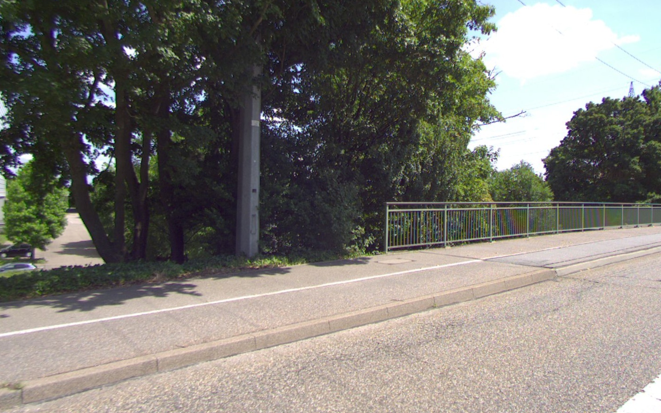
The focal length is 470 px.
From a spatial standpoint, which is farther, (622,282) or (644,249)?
(644,249)

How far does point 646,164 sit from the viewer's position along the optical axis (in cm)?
3895

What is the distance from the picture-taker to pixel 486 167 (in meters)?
20.8

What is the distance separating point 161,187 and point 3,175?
4.04 m

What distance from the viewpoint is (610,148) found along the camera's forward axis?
43.8 m

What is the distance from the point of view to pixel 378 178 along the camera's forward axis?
1233 centimetres

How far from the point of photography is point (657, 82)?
1955 inches

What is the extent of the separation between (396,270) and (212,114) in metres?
8.21

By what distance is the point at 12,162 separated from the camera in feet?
39.7

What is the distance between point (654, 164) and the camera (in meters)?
38.9

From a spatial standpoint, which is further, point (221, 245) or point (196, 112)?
point (196, 112)

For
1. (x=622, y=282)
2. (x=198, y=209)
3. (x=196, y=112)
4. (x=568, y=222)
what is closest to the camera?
(x=622, y=282)

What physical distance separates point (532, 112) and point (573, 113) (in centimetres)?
3221

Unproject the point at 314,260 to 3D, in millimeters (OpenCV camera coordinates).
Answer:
(-336, 1123, 10168)

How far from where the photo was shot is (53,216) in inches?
1943

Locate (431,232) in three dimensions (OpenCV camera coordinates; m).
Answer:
(2.83, 0.71, 13.14)

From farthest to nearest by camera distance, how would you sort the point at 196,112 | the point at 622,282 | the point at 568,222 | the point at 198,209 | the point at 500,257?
the point at 568,222
the point at 196,112
the point at 198,209
the point at 500,257
the point at 622,282

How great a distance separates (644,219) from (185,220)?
23844 millimetres

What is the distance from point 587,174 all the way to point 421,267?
4140cm

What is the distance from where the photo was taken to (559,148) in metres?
43.9

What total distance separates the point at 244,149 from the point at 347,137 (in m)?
4.63

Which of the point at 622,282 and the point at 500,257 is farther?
the point at 500,257

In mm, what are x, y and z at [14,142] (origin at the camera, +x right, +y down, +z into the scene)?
(-8543, -1678, 12528)
